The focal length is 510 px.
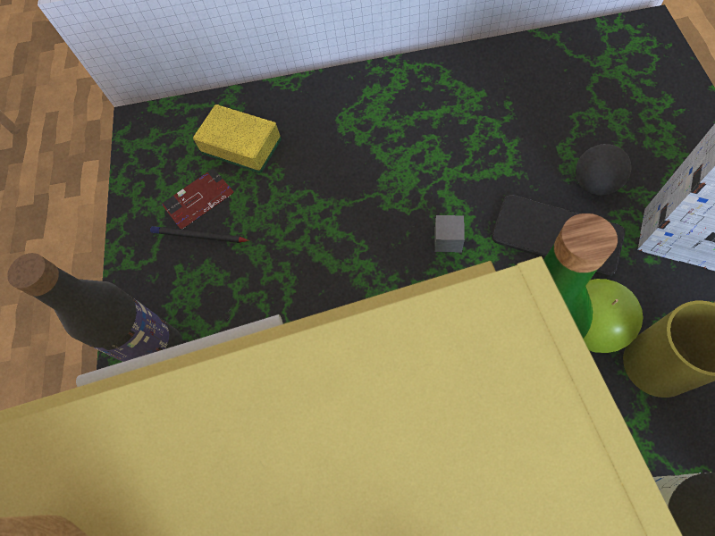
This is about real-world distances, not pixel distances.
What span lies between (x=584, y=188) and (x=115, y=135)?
654 millimetres

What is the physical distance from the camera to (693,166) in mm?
498

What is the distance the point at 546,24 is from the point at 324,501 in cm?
80.5

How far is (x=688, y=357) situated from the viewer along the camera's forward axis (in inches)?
21.26

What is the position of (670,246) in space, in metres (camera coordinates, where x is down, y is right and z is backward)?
(-0.025, 0.352, -0.569)

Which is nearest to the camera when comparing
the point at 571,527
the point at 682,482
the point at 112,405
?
the point at 571,527

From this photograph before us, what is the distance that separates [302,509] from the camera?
0.205 meters

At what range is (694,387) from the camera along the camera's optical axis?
0.480 meters

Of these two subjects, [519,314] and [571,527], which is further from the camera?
[519,314]

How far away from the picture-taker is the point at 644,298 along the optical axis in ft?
1.887

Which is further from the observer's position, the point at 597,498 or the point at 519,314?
the point at 519,314

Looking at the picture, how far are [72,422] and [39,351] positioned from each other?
1247 mm

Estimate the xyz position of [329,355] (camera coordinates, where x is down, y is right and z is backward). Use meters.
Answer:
(0.040, -0.013, -0.231)

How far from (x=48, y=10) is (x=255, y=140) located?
0.301 meters

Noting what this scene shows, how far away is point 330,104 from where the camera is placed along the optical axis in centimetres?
73.5

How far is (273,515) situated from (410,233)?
0.465 meters

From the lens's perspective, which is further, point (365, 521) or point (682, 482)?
point (682, 482)

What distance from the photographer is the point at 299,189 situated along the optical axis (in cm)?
67.9

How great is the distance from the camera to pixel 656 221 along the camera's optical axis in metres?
0.560

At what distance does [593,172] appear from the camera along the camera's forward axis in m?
0.594

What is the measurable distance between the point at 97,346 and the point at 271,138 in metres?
0.349

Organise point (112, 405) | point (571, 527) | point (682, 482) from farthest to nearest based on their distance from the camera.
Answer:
point (682, 482) → point (112, 405) → point (571, 527)

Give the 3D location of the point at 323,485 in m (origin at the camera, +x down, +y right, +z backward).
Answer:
(0.090, -0.014, -0.208)
